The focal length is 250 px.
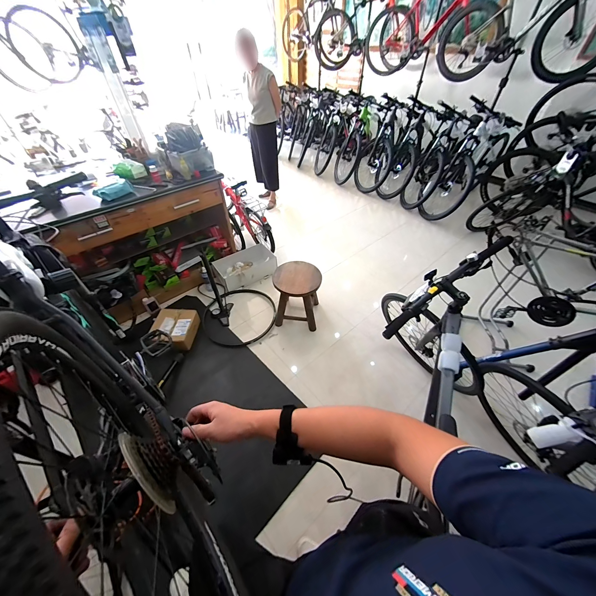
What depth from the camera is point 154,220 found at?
71.64 inches

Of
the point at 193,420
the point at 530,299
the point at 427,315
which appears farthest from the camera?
the point at 530,299

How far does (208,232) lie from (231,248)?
309 millimetres

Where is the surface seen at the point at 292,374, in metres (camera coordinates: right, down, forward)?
(-0.037, 0.507, 1.670)

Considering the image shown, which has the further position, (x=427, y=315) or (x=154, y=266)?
(x=154, y=266)

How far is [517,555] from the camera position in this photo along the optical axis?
17.3 centimetres

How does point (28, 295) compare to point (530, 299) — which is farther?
point (530, 299)

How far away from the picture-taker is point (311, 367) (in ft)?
5.66

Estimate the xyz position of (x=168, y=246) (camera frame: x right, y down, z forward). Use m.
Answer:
(-1.196, -0.477, 2.320)

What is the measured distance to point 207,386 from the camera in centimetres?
158.4

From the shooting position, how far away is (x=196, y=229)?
7.835 ft

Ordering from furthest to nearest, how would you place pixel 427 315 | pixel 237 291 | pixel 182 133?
pixel 237 291, pixel 182 133, pixel 427 315

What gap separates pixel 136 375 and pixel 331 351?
1315 millimetres

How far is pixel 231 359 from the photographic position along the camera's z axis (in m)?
1.76

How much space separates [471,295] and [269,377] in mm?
1635

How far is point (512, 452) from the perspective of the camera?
140.0 centimetres

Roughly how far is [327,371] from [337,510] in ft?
2.41

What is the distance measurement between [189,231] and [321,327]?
5.038 feet

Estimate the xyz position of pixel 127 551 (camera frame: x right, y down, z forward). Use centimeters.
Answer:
(-25.1, 37.3, 36.9)

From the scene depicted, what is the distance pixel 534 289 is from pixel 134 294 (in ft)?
8.70

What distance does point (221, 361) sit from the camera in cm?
175.3

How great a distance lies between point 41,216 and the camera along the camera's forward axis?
1491 mm
